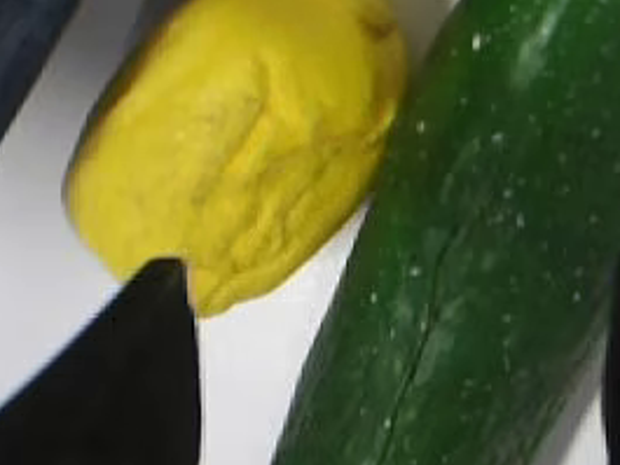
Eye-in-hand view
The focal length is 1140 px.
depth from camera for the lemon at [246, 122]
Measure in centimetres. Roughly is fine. Approx. 19 cm
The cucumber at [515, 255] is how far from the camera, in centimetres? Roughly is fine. Approx. 18 cm
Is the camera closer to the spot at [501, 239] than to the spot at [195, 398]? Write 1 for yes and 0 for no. 0
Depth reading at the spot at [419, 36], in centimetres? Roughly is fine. Approx. 21 cm
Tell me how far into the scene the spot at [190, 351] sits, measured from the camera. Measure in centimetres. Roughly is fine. Approx. 12 cm
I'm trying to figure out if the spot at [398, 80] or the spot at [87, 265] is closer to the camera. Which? The spot at [398, 80]
